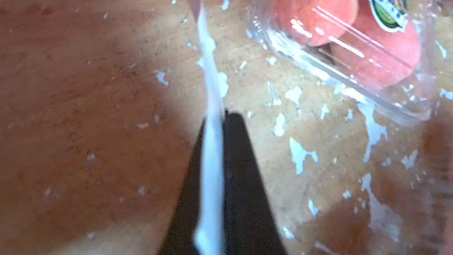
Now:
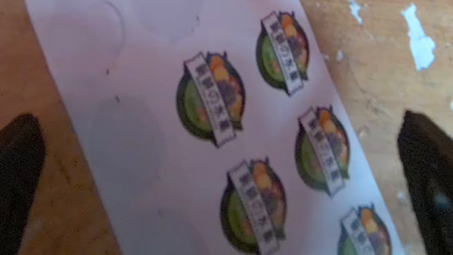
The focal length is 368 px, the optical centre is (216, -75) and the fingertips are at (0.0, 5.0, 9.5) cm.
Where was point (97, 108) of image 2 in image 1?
out of view
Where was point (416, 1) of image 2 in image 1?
[206, 49]
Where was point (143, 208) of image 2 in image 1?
out of view
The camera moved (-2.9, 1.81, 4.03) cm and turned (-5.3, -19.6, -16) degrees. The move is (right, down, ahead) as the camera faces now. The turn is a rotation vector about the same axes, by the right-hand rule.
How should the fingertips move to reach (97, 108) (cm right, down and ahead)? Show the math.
Same point in image 1: out of view, so can't triangulate
Depth ≈ 10.1 cm
Right of the camera ≈ -3.3 cm
Down from the camera ≈ 4.7 cm
Offset = (right, down, depth) − fingertips = (-3.3, 4.7, 10.1) − (0.0, 5.0, 9.5) = (-3.3, -0.3, 0.6) cm
Between the fingers? maybe
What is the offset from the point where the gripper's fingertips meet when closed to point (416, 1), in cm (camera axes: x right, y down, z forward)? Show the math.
Same point in image 1: (206, 49)
Lens distortion: small
Without the rotation = (206, 49) rotated by (5.3, 19.6, 16) degrees = (302, 26)
Parallax in x = 302 − 416 = -114 px
Pixels from centre = 302 − 216 = 86 px
Depth = (focal length × move right − pixels from centre × move ahead) / parallax = (368 × (-2.9) − 86 × 4.03) / (-114) = (-1067.2 − 346.58) / (-114) = -1413.78 / (-114) = 12.4 cm
Right of the camera ≈ 6.7 cm
Down from the camera ≈ 2.4 cm
Offset = (right, down, depth) − fingertips = (6.7, 2.4, 12.4) − (0.0, 5.0, 9.5) = (6.7, -2.6, 2.9) cm
Between the fingers? no
